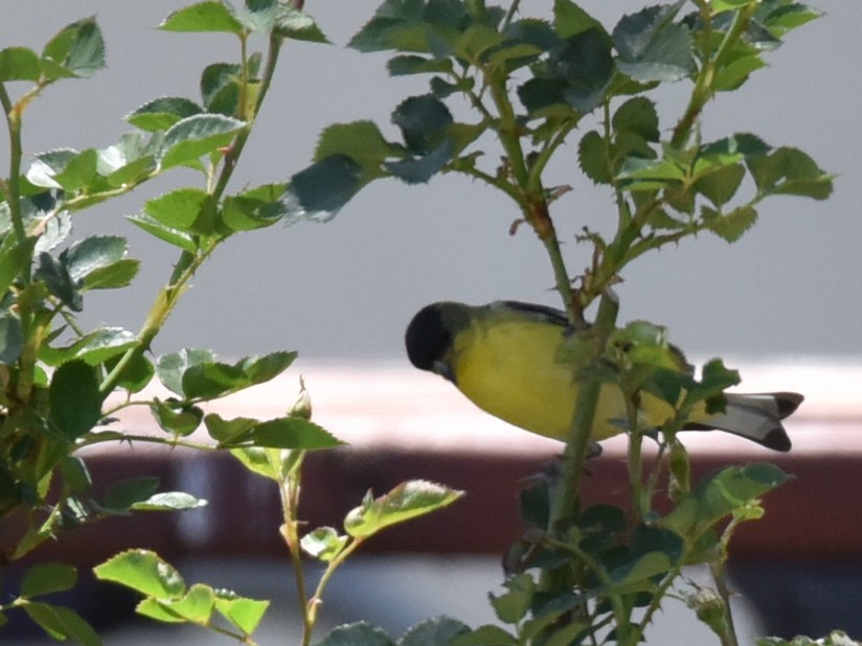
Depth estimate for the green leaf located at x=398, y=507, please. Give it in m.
0.611 m
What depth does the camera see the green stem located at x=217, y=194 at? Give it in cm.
59.1 cm
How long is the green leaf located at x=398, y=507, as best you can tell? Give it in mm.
32 mm
